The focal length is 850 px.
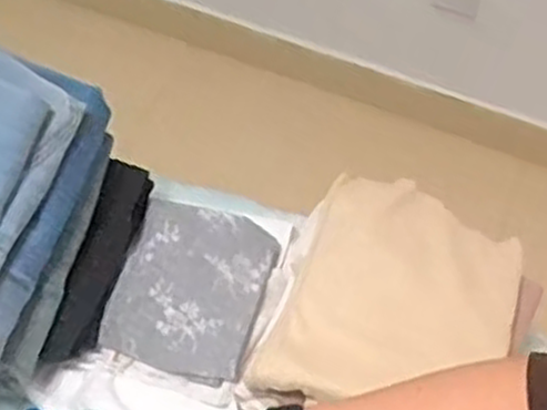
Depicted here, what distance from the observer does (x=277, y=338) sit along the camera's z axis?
0.830m

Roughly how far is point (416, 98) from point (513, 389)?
144.0 centimetres

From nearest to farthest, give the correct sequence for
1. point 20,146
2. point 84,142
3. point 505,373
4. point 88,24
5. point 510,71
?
point 505,373
point 20,146
point 84,142
point 510,71
point 88,24

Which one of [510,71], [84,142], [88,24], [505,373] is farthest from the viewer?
[88,24]

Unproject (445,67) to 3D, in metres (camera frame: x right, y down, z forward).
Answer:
(0.344, -0.276, 1.704)

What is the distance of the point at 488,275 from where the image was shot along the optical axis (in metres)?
0.910

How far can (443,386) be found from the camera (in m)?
0.402

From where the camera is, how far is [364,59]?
5.756ft

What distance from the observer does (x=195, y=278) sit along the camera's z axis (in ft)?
2.969

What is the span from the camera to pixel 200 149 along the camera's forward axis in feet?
6.611

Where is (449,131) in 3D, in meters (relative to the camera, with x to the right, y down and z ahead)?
(0.375, -0.157, 1.810)

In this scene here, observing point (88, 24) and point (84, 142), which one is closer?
point (84, 142)

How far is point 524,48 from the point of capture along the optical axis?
1615 millimetres

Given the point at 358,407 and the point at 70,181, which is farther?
the point at 70,181

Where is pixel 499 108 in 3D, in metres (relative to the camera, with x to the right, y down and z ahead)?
(0.462, -0.198, 1.736)

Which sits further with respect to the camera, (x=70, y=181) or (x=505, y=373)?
(x=70, y=181)

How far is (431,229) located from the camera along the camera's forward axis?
0.926 meters

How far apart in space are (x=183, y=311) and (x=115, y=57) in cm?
119.3

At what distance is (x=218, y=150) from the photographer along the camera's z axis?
2016mm

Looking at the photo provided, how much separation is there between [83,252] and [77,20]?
1179 millimetres

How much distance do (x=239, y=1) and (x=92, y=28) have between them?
388mm

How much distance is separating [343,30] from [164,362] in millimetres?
1024

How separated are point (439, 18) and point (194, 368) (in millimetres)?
1003
